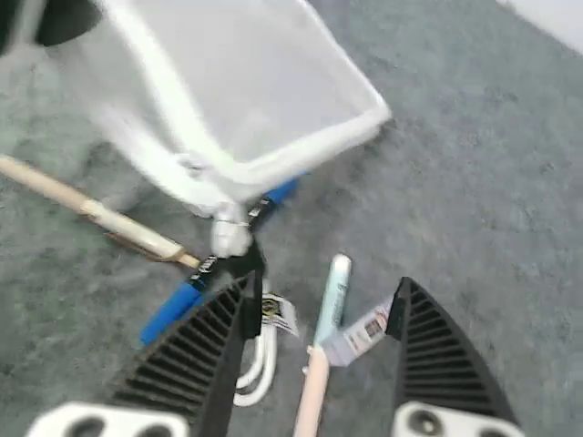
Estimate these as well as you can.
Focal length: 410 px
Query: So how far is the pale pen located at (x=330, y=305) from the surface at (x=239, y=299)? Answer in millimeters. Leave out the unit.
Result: 157
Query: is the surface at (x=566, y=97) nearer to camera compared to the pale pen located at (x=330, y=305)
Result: no
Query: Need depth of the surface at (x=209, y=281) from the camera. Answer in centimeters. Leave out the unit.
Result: 25.4
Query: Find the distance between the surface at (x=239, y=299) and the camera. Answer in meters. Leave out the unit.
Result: 0.117
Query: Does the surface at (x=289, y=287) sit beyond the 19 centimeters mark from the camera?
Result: yes
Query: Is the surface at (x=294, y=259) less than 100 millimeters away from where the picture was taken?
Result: no
